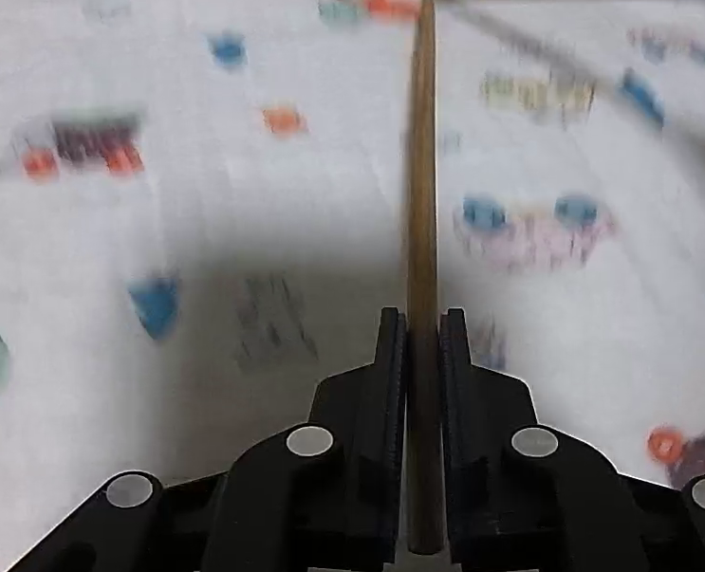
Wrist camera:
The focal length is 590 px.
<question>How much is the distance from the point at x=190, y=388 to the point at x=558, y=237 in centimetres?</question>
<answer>11.8 cm</answer>
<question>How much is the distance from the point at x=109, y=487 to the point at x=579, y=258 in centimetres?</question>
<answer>14.7 cm</answer>
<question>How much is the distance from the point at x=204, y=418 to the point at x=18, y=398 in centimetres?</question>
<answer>5.0 cm</answer>
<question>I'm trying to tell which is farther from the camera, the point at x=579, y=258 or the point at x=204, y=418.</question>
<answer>The point at x=579, y=258</answer>
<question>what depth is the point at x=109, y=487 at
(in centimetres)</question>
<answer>7.6 cm</answer>
